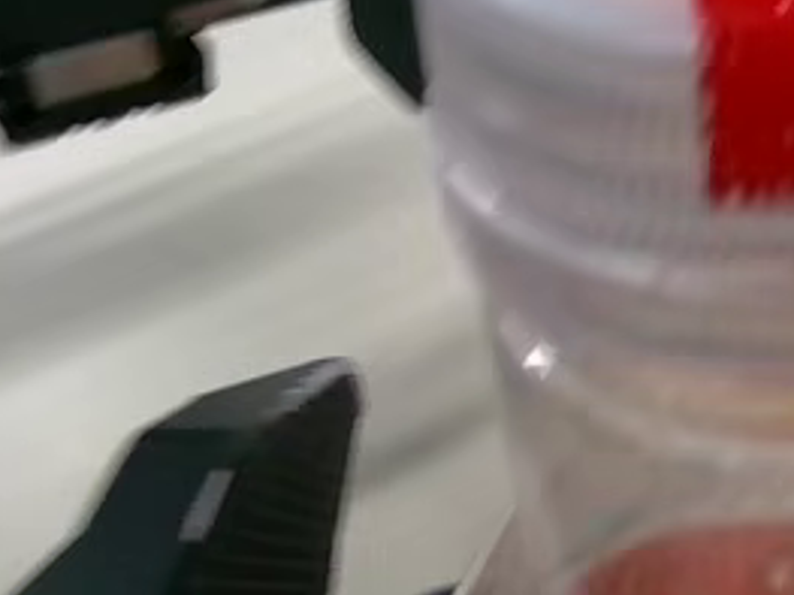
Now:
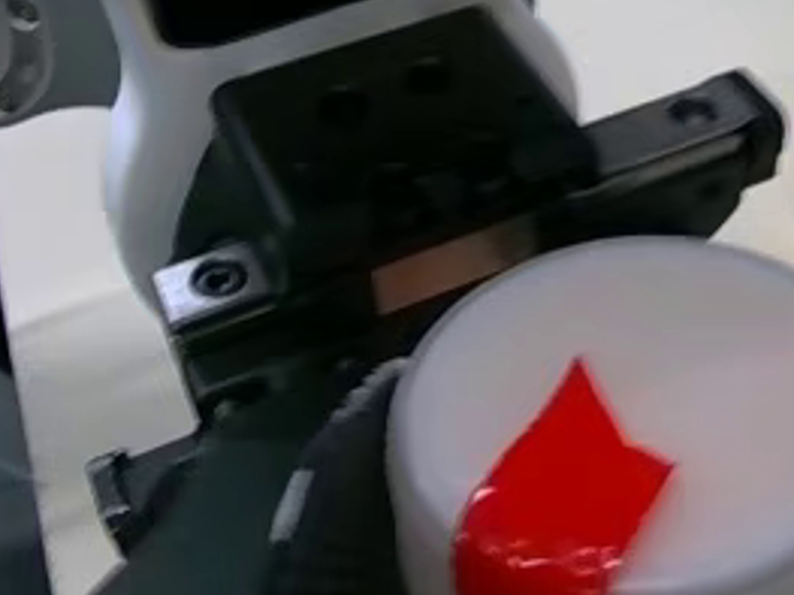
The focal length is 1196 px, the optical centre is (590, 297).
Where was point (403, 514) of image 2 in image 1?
moved
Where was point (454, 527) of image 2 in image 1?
moved
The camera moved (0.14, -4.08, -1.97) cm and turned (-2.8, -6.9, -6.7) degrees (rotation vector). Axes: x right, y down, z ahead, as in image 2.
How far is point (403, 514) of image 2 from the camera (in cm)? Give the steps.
In image 1: it moved, so can't triangulate
Estimated depth ≈ 8.9 cm
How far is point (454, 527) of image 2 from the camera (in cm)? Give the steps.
In image 1: it moved, so can't triangulate
Estimated depth ≈ 8.4 cm
